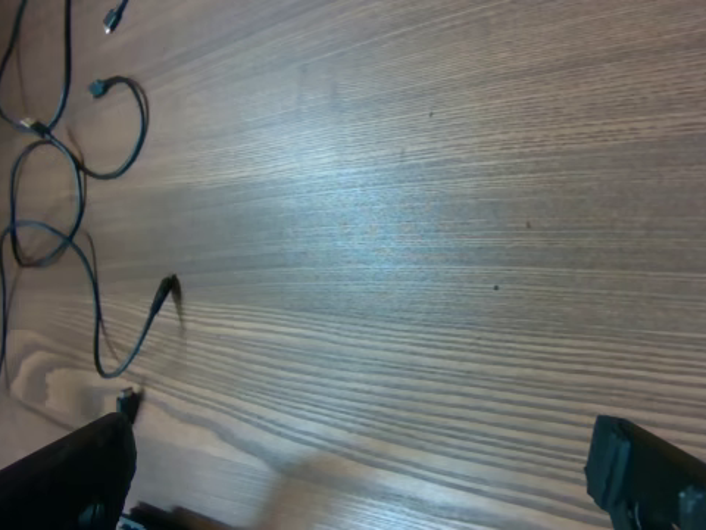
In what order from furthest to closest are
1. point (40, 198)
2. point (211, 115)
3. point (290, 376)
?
point (40, 198) > point (211, 115) > point (290, 376)

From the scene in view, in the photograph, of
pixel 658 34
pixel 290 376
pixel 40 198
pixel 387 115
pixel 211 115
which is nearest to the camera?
pixel 658 34

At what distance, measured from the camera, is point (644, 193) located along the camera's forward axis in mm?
287

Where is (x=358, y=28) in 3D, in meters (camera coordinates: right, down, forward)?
(0.005, -0.199, 0.400)

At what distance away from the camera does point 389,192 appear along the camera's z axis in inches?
14.96

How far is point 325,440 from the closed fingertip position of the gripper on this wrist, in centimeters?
33.3

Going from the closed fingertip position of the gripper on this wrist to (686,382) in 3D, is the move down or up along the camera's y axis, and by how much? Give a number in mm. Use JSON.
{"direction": "down", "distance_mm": 35}

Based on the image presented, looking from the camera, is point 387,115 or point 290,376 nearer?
point 387,115

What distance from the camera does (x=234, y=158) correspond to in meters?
0.470

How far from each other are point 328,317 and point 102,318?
325mm

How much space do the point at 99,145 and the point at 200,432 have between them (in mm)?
366

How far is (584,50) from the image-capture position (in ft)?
1.008

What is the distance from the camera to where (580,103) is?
30.8cm

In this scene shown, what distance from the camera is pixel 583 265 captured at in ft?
1.000

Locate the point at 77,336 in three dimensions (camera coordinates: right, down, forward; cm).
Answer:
(-34.3, 8.9, 60.3)

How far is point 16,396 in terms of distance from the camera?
0.679 metres

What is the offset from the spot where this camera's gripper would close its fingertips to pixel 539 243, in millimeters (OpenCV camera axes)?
(123, -49, 225)

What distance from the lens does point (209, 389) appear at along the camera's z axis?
18.90 inches

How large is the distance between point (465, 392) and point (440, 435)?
1.53 inches

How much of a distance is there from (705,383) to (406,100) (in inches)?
10.94

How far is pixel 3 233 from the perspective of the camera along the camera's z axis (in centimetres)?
70.9

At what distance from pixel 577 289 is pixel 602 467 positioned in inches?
9.38

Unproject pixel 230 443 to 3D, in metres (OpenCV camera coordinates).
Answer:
(-0.118, 0.173, 0.464)

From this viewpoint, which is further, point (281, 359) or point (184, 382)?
point (184, 382)

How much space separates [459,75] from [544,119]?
0.242 ft

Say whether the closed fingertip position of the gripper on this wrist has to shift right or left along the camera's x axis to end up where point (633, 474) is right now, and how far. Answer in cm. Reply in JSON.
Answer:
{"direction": "right", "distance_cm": 4.5}
